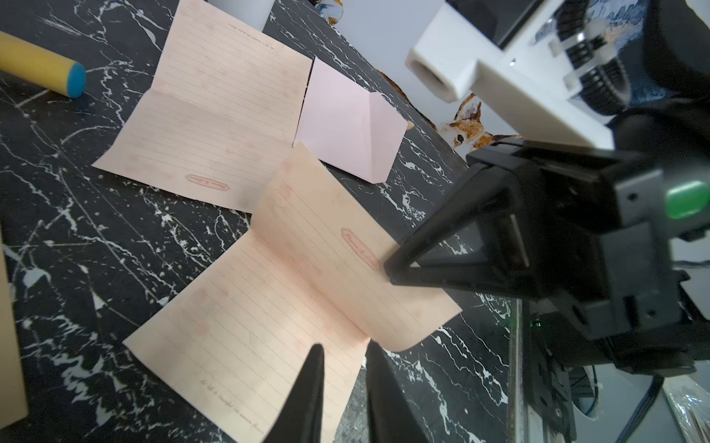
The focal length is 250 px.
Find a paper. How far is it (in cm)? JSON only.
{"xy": [297, 288], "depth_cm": 20.6}
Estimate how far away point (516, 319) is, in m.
0.342
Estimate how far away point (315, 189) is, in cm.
15.4
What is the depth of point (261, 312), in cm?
18.5
